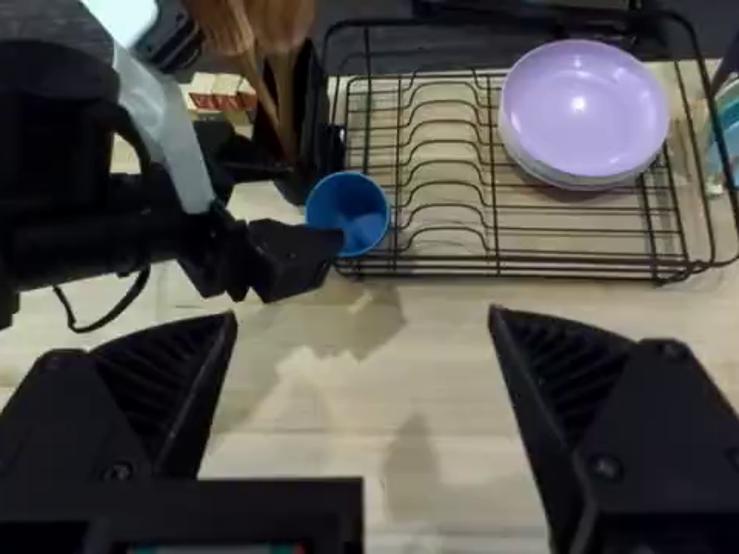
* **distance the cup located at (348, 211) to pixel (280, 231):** 199 mm.
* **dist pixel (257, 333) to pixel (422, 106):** 343 mm.
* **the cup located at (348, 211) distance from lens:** 568 mm.
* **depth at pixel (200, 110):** 688 mm.
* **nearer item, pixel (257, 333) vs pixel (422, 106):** Pixel (257, 333).
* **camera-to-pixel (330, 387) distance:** 580 mm.
